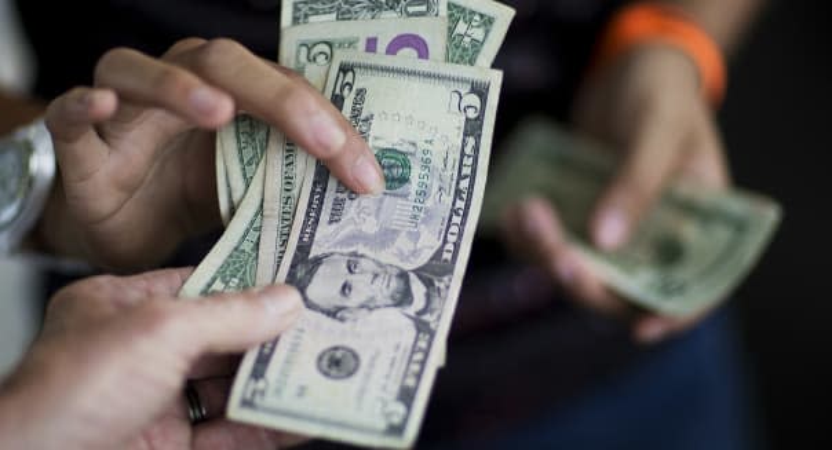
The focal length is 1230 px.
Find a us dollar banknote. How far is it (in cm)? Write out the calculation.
Pixel: (660, 242)
Edge pixels: (503, 165), (748, 270)
Size in the image = sqrt((748 - 503)^2 + (270 - 165)^2) = 267 px
Real size: about 14.5 cm
Distance from the camera = focal length * real size / size in the image = 1230 * 14.5 / 267 = 66.8 cm
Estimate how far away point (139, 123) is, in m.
0.433
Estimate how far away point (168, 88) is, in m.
0.406
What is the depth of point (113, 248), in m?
0.450
